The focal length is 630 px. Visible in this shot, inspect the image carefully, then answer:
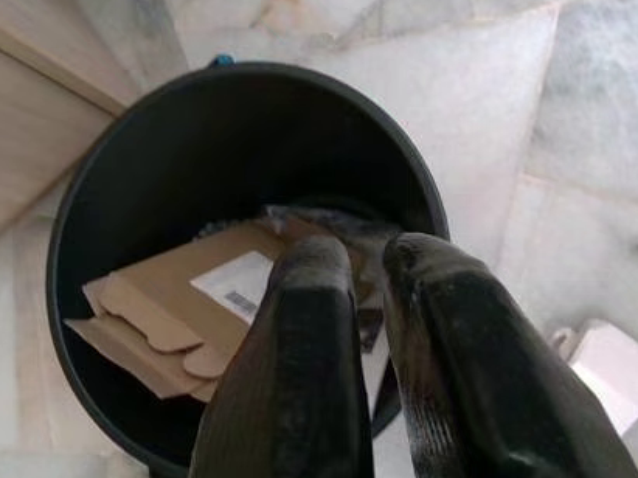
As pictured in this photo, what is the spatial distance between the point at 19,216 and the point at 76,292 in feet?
1.08

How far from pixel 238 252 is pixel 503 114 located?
0.32m

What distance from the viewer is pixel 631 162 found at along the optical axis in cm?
63.7

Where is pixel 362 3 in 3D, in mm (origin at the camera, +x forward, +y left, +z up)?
(733, -50, 272)

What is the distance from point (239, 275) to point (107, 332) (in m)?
0.15

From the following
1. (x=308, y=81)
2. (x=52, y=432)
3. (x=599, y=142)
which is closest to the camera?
(x=308, y=81)

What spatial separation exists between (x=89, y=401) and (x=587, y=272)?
47.7 cm

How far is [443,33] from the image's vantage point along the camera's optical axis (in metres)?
0.70

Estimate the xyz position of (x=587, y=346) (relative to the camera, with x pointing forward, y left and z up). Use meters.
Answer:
(0.606, -0.256, -0.104)

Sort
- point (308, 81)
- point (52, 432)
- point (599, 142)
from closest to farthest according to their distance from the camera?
point (308, 81)
point (599, 142)
point (52, 432)

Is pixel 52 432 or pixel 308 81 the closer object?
pixel 308 81

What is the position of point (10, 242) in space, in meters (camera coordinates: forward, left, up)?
(0.818, 0.404, -0.006)

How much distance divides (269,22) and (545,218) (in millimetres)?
395

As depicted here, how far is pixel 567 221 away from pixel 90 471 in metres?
0.61

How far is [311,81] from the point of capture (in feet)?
1.40

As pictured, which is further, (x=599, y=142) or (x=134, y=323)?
(x=599, y=142)

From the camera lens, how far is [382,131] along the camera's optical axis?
16.37 inches

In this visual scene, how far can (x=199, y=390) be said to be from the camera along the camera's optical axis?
44.8 cm

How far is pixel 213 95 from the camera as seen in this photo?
46.7 centimetres

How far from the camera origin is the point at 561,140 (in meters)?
0.66

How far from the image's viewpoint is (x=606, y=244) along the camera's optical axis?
0.63 m

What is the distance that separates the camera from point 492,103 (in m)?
0.68
